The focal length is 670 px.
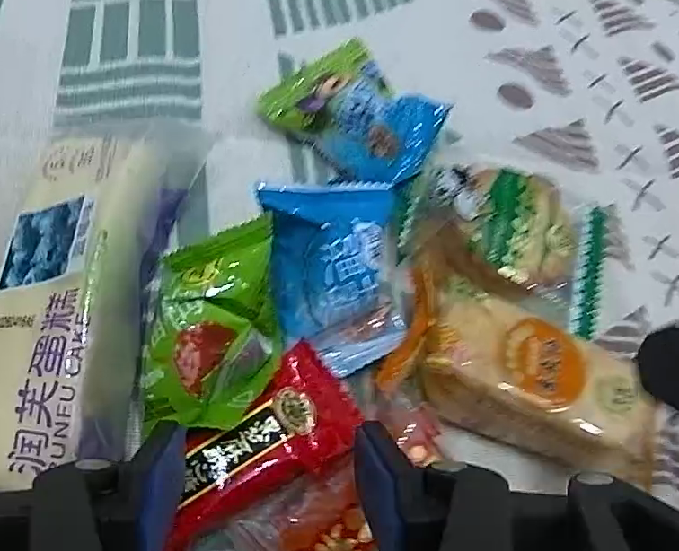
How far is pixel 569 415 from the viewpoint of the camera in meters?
0.186

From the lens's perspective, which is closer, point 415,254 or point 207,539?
point 207,539

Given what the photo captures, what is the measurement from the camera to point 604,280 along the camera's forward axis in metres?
0.244

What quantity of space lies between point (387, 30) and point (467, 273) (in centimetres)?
11.9

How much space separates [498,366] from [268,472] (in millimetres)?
73

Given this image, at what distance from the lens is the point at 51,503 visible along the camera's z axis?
3.21 inches

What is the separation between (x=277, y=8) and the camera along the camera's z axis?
259 mm

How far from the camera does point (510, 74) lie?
0.917 feet

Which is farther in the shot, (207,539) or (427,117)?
(427,117)

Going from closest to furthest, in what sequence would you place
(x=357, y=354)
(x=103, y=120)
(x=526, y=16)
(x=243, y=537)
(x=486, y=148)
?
(x=243, y=537) < (x=357, y=354) < (x=103, y=120) < (x=486, y=148) < (x=526, y=16)

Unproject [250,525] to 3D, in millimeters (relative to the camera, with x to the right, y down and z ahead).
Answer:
(-21, 62, 156)

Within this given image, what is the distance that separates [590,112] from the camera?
0.285 m

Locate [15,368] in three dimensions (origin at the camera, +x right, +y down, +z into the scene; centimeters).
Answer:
(-7.6, 2.2, 14.3)

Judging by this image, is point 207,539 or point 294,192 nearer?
point 207,539

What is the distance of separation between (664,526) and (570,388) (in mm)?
111

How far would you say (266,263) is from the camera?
171 millimetres

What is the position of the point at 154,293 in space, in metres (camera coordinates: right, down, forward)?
(-0.050, 0.005, 0.177)

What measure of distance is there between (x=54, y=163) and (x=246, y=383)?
0.088m

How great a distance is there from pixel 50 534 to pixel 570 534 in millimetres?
72

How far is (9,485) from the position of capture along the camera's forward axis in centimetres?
13.2

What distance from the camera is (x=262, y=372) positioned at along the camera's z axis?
0.170 m

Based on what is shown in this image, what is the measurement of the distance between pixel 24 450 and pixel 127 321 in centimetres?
4.3

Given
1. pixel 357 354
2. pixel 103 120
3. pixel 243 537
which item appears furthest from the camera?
pixel 103 120
